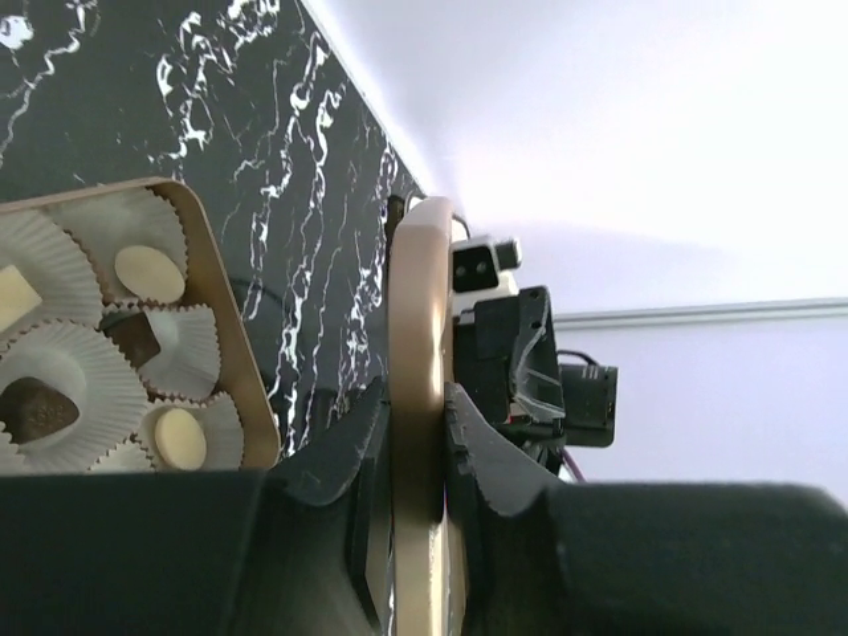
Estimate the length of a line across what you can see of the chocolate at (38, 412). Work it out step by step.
Actual span ≈ 2.9 cm
Edges: (19, 379), (50, 433)
Span in the image = √((50 - 19)² + (433 - 379)²) = 62 px
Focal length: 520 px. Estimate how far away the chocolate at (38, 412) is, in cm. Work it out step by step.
Distance from the camera = focal length · actual span / span in the image = 520 · 2.9 / 62 = 24.3 cm
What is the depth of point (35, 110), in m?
0.26
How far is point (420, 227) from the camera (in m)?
0.13
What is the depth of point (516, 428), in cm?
37.6
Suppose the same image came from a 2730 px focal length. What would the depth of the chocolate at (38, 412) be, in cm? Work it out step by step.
Distance from the camera = focal length · actual span / span in the image = 2730 · 2.9 / 62 = 127.7 cm
